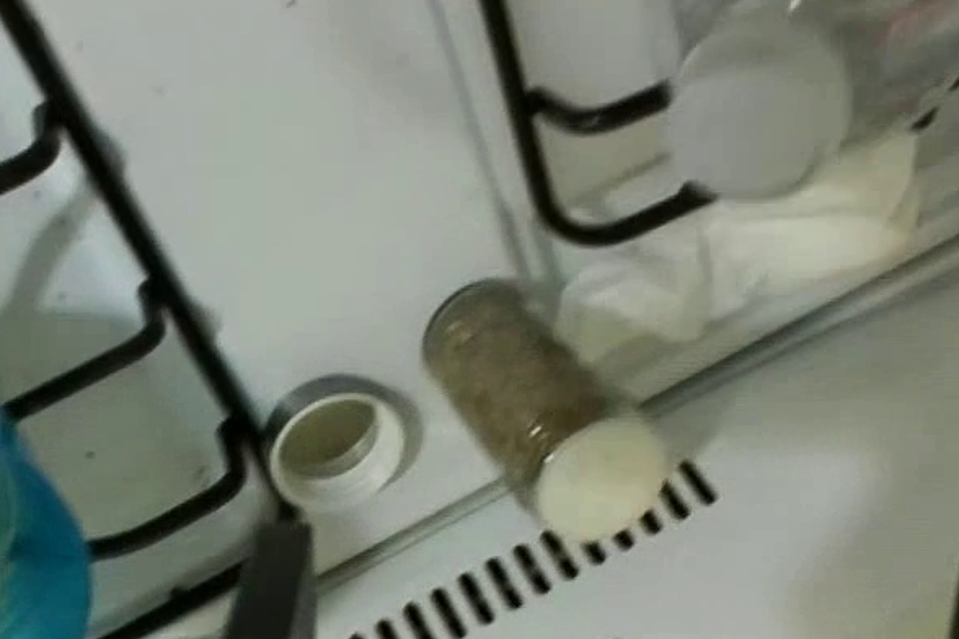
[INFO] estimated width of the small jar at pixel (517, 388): 4.0 cm.
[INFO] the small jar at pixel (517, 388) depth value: 34.2 cm.
